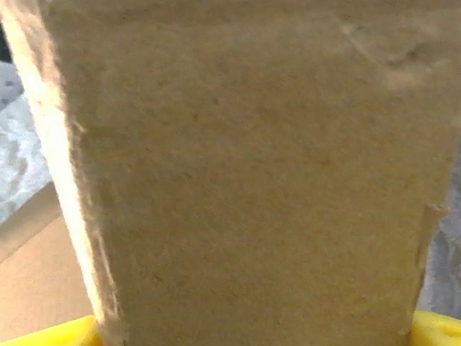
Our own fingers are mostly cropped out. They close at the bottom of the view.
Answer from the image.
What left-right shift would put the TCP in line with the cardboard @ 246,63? Left by 2 mm
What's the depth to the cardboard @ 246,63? 57 mm
